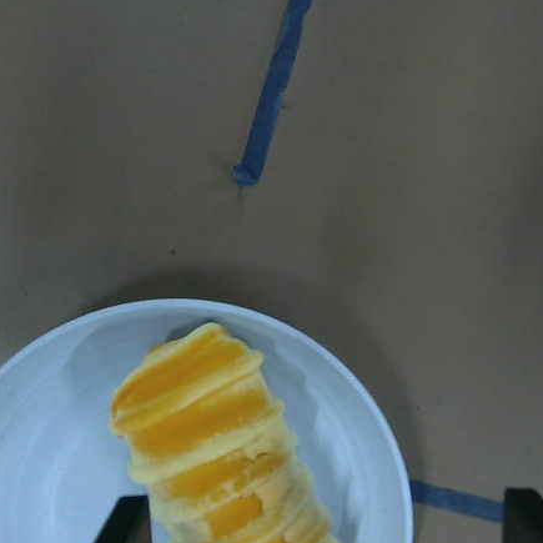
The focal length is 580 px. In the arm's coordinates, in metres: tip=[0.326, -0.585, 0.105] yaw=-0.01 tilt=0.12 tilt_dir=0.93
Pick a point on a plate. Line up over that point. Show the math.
Plate: pixel (31, 477)
Where the gripper would land: (297, 439)
Offset right in the image ≈ -0.115 m
Offset up in the image ≈ -0.018 m
Image right, in the arm's axes = (cos(yaw), sin(yaw)) = (cos(-0.01), sin(-0.01)) = (1.000, -0.010)
Image up, in the arm's axes = (-sin(yaw), cos(yaw)) = (0.010, 1.000)
Move = offset right × image right + offset up × image up = -0.115 × (1.000, -0.010) + (-0.018) × (0.010, 1.000) = (-0.115, -0.017) m
Target = tip + move = (0.326, -0.585) + (-0.115, -0.017) = (0.211, -0.602) m
Length of the move = √((-0.115)² + (-0.017)²) = 0.116 m
Lined up before moving (within 0.02 m)? 0.116 ≥ 0.02, so no
